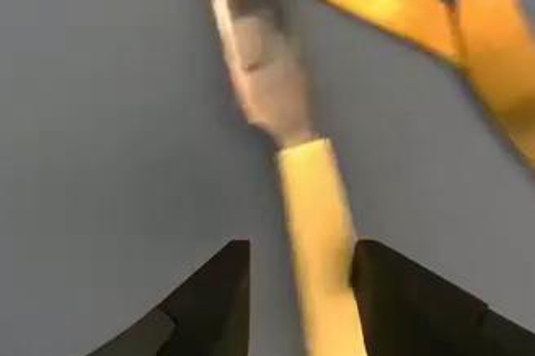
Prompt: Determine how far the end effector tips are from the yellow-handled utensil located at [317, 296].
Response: Around 0.013 m, I'd say.

